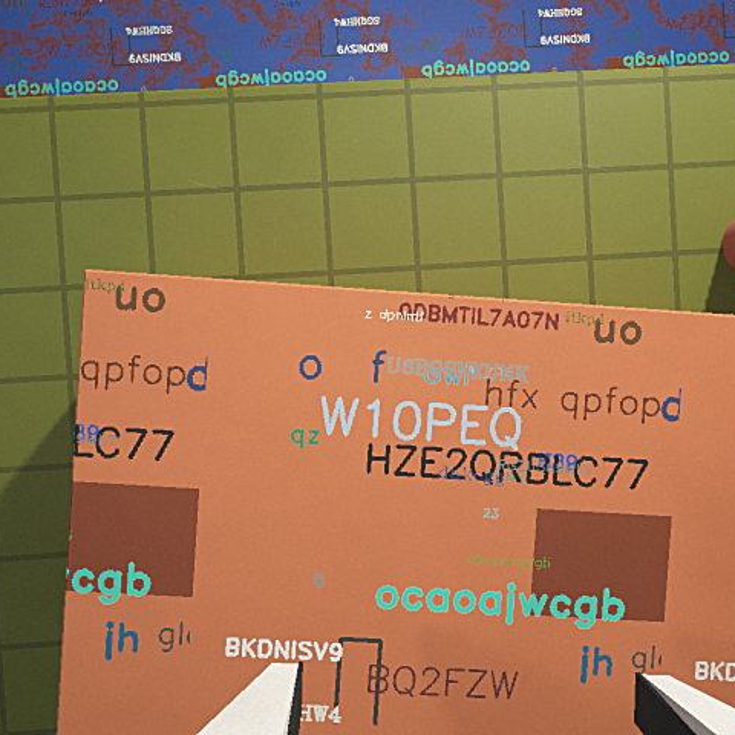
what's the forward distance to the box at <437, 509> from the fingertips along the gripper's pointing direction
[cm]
Approximately 8.2 centimetres.

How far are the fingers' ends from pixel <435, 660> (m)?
0.089 metres away.

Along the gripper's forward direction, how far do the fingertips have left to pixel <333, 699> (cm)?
Around 8.0 centimetres forward.

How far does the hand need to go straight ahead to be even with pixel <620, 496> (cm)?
8.6 centimetres in the pointing direction.

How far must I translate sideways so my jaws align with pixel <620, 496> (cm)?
6.8 centimetres to the right, approximately.

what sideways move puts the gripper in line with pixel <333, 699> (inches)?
Just about 1.2 inches to the left.

